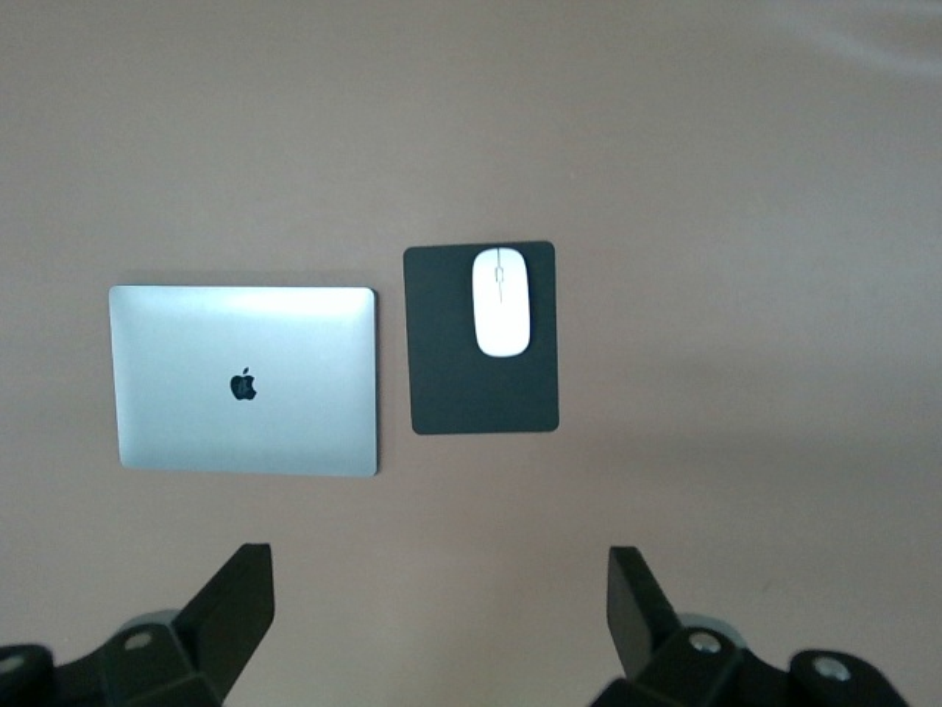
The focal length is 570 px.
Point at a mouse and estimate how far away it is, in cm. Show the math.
Location: (498, 276)
Opposite edges: (501, 248), (501, 357)
Apparent size = 357 − 248 = 109 px
Real size ≈ 11.6 cm
Distance = focal length × real size / apparent size = 570 × 11.6 / 109 = 60.7 cm
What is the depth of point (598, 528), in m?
0.645
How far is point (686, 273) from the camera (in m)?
0.608
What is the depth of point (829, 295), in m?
0.602
